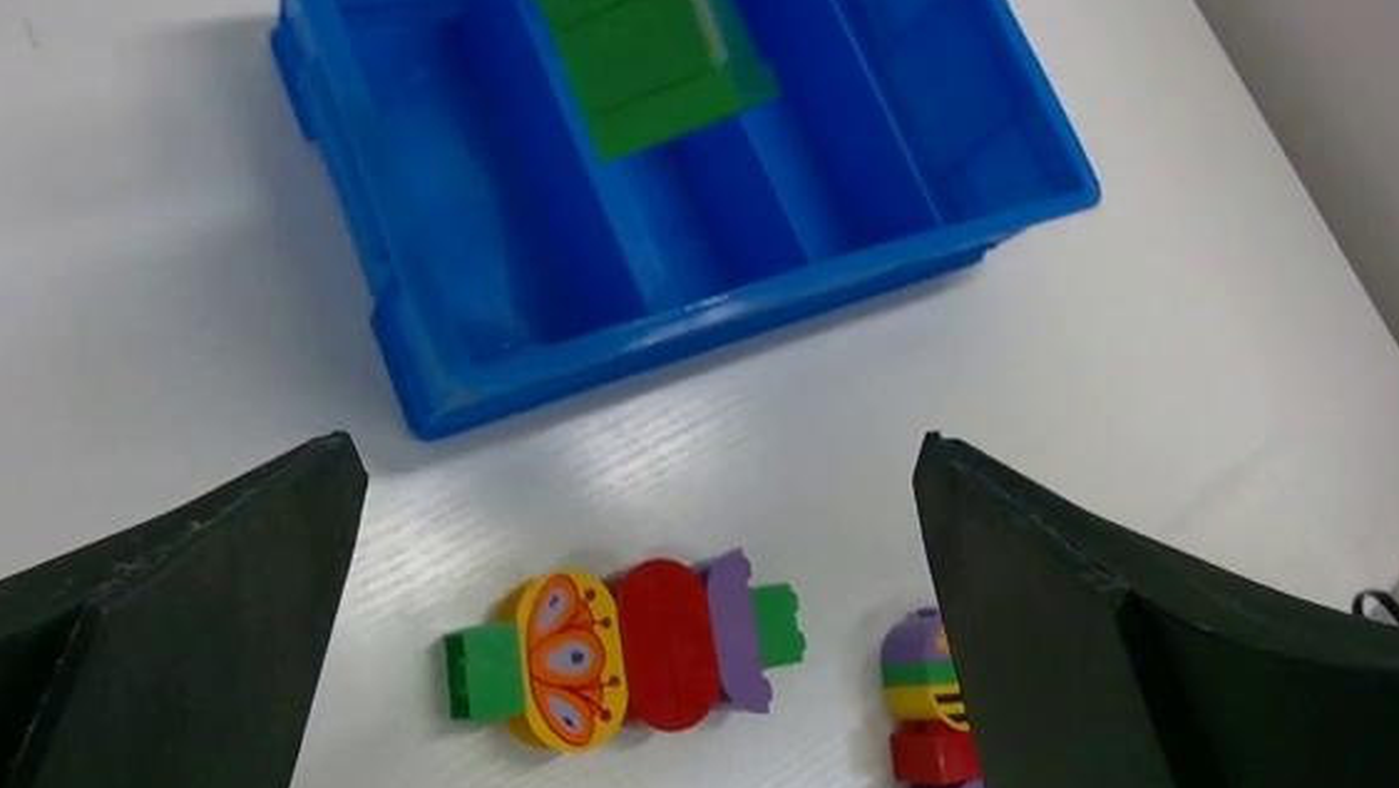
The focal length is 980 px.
Q1. To tow the green lego brick near (483, 652) further from the centre of the photo, which side of it should the rope be tied to, left or right?
A: left B: right
A1. A

Q2. Within the frame, could more equal-width items be lined up side by side to the right of the green lego brick near (483, 652) than to its left?
A: no B: yes
A2. B

